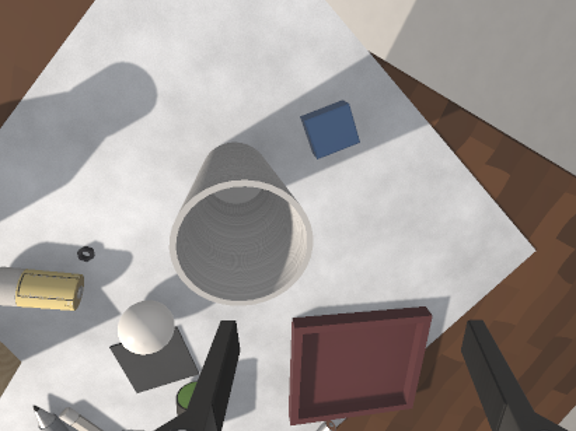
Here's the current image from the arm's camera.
The block at (330, 129) lies at roughly 274 millimeters from the camera.
The nut is located 223 millimeters from the end effector's fingertips.
Viewed through the wrist-mounted camera, the tile at (157, 364) is displaced vertically from the gripper's boresight by 153 millimeters down.
Compared with the fingertips, the tray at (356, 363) sits off to the side by 23 millimeters right.
